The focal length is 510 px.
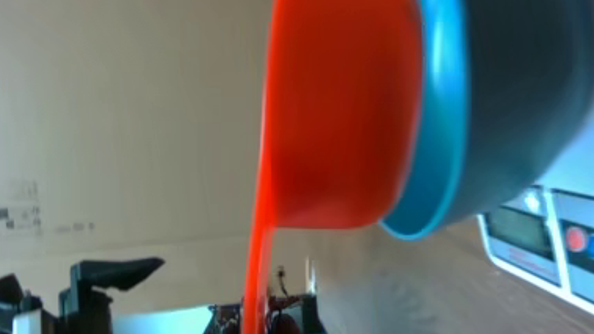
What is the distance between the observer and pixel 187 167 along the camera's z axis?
3.281 feet

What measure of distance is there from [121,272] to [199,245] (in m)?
0.551

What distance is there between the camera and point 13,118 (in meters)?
0.888

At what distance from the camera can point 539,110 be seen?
0.194 meters

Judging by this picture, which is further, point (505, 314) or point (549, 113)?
point (505, 314)

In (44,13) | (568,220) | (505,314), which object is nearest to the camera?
(568,220)

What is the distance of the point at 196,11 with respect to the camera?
964mm

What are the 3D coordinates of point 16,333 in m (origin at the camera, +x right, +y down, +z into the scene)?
(-0.237, 0.140, 0.417)

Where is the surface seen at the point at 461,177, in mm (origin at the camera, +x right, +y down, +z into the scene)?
(58, 4, 183)

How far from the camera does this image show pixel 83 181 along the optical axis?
0.941 m

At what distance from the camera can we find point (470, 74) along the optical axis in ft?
0.553

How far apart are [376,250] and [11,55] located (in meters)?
0.730

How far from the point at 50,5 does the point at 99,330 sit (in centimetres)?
65.9

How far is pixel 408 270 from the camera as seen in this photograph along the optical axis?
0.502 m

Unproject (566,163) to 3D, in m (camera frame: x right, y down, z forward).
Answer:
(0.122, -0.002, 0.237)

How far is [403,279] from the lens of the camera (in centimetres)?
51.5

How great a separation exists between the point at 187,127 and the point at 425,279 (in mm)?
645

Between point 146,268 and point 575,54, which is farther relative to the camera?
point 146,268

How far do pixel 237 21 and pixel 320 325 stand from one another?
60.2 cm

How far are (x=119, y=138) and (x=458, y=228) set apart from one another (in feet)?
2.395

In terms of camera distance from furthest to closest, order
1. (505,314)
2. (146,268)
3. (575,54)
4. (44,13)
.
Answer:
(44,13), (146,268), (505,314), (575,54)

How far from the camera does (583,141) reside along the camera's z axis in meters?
0.223

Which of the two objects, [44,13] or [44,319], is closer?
[44,319]
